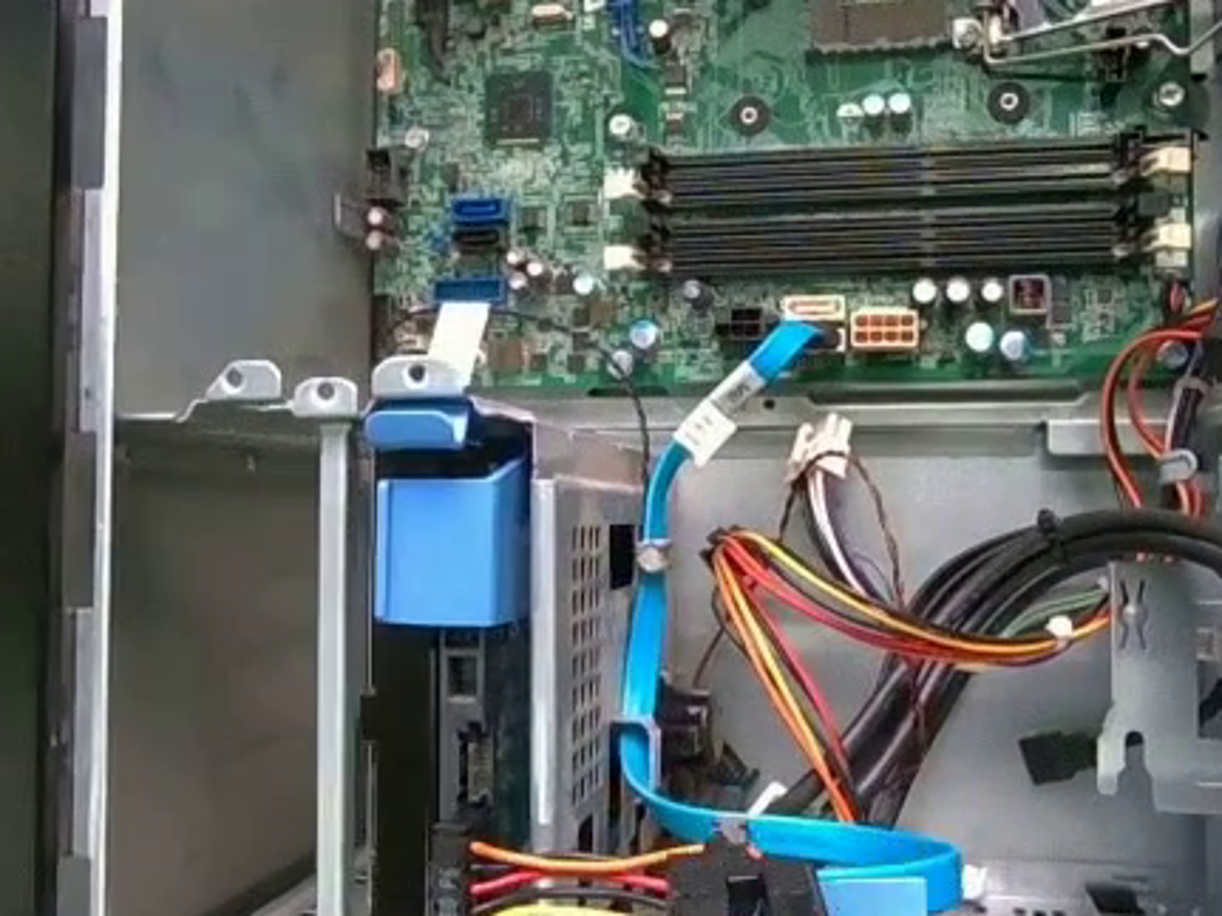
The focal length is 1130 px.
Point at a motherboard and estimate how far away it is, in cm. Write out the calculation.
Position in the image: (698, 100)
Edge pixels: (378, 83), (1189, 83)
Apparent span = 1189 - 378 = 811 px
Actual span ≈ 24.1 cm
Distance = focal length * actual span / apparent span = 1130 * 24.1 / 811 = 33.6 cm
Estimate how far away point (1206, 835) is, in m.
0.30
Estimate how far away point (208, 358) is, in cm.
27.5
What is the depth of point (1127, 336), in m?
0.31
